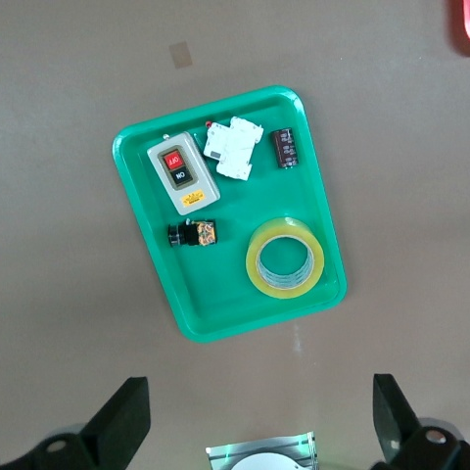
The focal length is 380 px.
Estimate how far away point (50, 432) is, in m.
0.65
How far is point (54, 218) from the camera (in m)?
0.55
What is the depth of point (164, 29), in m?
0.49
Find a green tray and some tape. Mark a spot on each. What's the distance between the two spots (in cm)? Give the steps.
Green tray: at (215, 301), depth ≈ 59.9 cm
Tape: at (280, 286), depth ≈ 55.7 cm
Offset across the image ≈ 10.7 cm
Depth offset = 59.9 - 55.7 = 4.2 cm
Distance = √(offset across the image² + depth offset²) = √(10.7² + 4.2²) = 11.5 cm
